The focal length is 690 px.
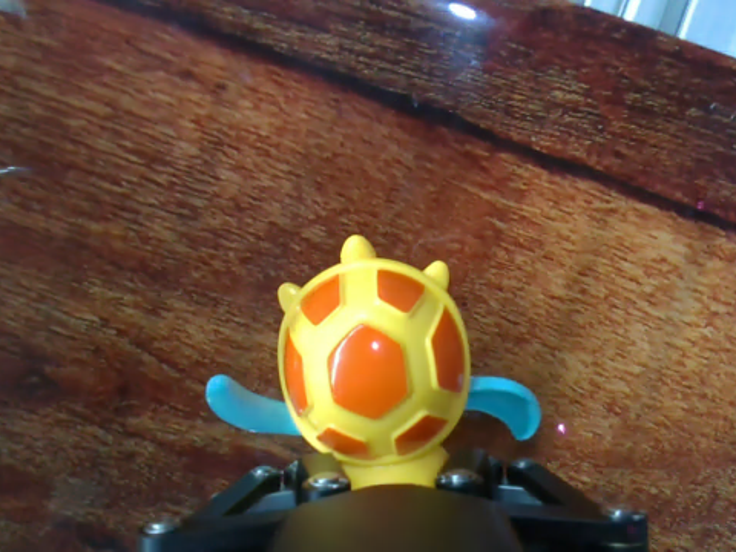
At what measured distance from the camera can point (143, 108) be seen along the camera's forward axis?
28.5 centimetres

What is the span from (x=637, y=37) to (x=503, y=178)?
0.076m

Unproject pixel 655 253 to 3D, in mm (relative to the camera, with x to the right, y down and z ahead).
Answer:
(115, -9, 272)

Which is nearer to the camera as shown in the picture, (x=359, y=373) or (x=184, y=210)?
(x=359, y=373)

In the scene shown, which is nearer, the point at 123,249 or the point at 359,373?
the point at 359,373

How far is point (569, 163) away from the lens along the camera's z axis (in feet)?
0.896

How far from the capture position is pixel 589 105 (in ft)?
0.893

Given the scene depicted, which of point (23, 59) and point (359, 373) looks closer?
point (359, 373)

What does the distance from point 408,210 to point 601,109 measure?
8.7cm

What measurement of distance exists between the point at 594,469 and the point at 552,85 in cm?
15.5

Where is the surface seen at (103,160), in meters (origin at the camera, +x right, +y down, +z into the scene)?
(-0.107, -0.047, 0.287)

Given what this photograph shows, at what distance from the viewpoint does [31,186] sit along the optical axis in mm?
289

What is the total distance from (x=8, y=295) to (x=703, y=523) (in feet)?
0.968

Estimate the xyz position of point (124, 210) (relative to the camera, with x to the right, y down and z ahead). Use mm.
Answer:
(-98, -26, 287)

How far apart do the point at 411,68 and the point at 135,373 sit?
0.166m

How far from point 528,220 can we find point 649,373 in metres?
0.078

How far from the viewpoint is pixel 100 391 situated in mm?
290

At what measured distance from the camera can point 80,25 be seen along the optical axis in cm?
28.6

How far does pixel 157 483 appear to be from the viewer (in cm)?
28.9

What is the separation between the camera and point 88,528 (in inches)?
11.48

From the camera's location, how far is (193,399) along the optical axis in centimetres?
28.7
